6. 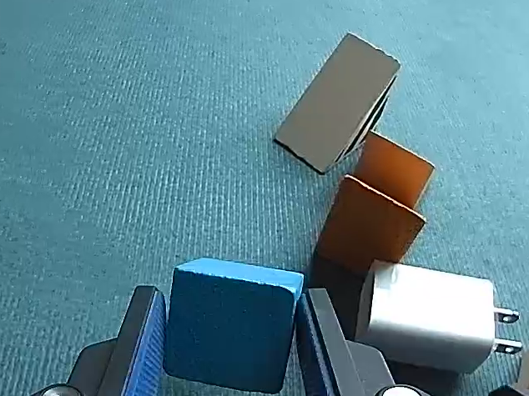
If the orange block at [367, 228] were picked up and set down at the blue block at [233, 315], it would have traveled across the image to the left.
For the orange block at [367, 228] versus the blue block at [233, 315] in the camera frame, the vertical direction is up.
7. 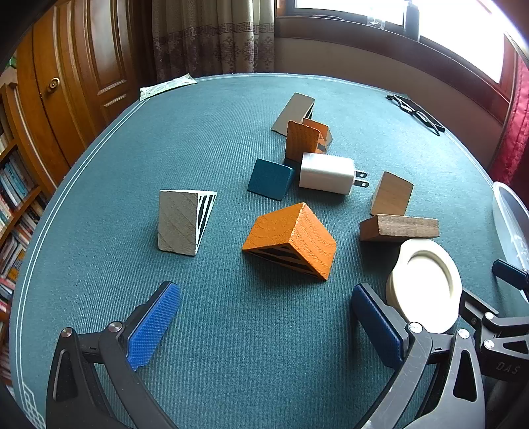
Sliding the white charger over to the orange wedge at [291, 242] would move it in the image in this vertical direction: down.
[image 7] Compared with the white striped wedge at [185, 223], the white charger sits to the right in the photo.
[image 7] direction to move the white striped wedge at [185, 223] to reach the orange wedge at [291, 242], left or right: right
